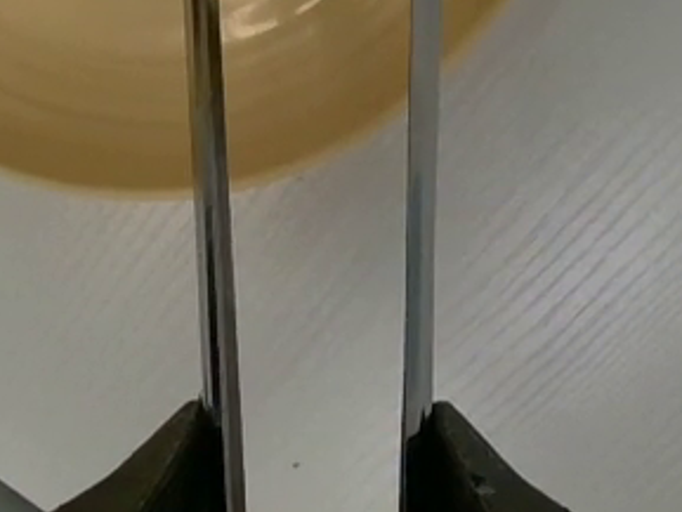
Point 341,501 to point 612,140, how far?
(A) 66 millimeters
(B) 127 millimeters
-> B
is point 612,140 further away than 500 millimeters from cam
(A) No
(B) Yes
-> A
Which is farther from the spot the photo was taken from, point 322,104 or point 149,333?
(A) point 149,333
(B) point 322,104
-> A
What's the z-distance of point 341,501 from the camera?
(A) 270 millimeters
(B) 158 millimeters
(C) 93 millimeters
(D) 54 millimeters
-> A
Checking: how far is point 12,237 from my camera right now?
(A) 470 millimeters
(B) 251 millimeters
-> B
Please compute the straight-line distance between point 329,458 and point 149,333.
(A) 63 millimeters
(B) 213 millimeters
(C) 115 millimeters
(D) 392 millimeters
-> A
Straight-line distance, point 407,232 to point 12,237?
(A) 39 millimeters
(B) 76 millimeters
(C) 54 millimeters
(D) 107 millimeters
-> D
